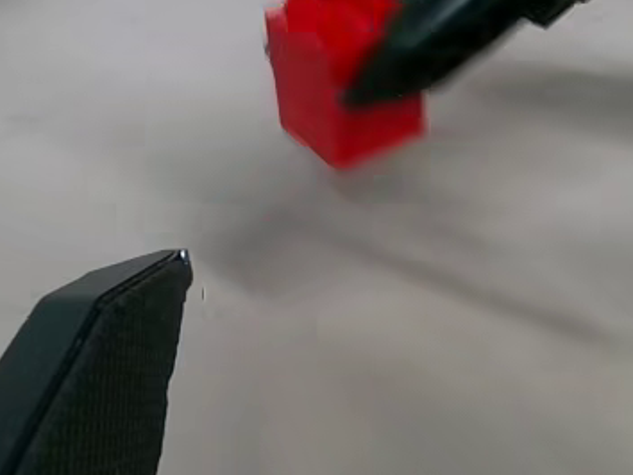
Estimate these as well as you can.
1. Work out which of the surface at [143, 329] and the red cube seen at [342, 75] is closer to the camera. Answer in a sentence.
In this photo, of the surface at [143, 329] and the red cube seen at [342, 75], the one closer to the camera is the surface at [143, 329].
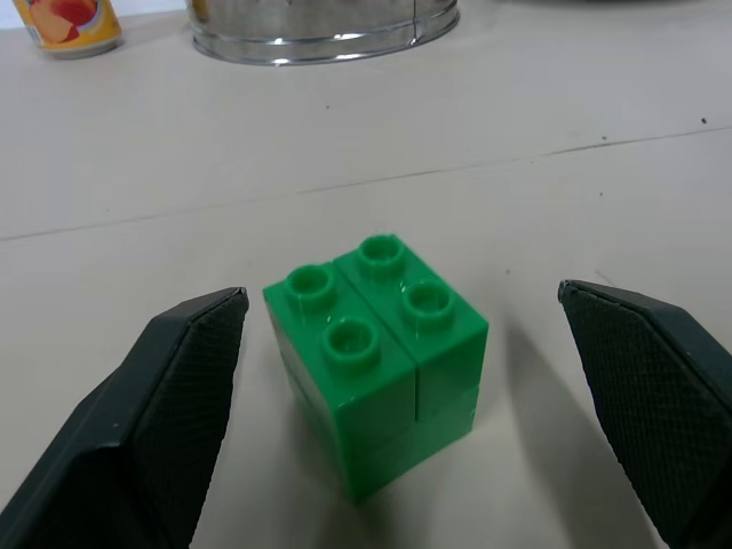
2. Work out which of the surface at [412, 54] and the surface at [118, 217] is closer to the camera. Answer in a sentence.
In this photo, of the surface at [412, 54] and the surface at [118, 217], the one closer to the camera is the surface at [118, 217].
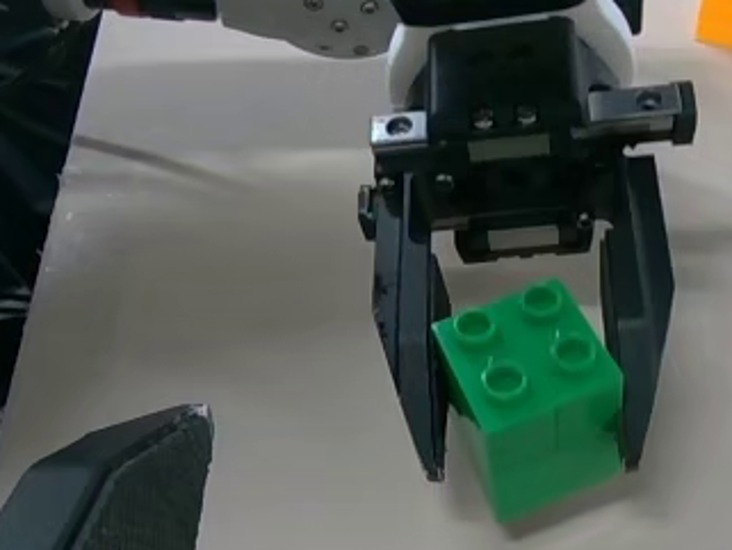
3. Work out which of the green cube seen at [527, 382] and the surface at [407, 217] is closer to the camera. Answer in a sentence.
In this photo, of the green cube seen at [527, 382] and the surface at [407, 217], the one closer to the camera is the green cube seen at [527, 382].
